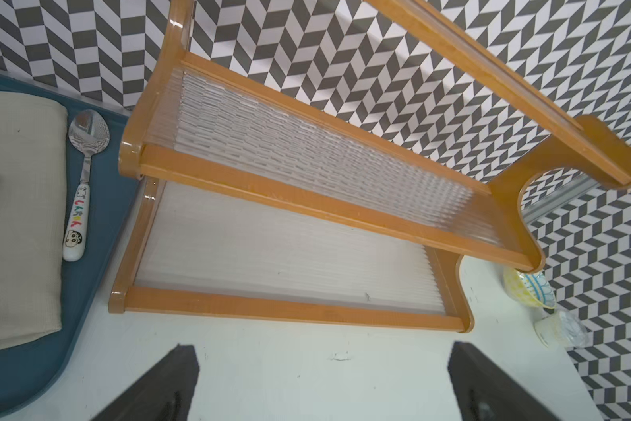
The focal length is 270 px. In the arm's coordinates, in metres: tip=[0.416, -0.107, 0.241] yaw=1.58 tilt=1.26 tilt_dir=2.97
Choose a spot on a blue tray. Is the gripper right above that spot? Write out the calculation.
Blue tray: at (9, 377)
Where the gripper would land: (194, 420)
Gap right in the image ~ -0.142 m
Gap up in the image ~ 0.019 m
Image right, in the arm's axes = (cos(yaw), sin(yaw)) = (cos(1.58), sin(1.58)) = (-0.009, 1.000)
Image up, in the arm's axes = (-sin(yaw), cos(yaw)) = (-1.000, -0.009)
Move = gap right * image right + gap up * image up = -0.142 * (-0.009, 1.000) + 0.019 * (-1.000, -0.009) = (-0.018, -0.142) m
New position = tip + move = (0.416, -0.107) + (-0.018, -0.142) = (0.398, -0.249) m
Distance to move = sqrt((-0.018)**2 + (-0.142)**2) = 0.143 m
Lined up (within 0.02 m)? 0.143 >= 0.02, so no
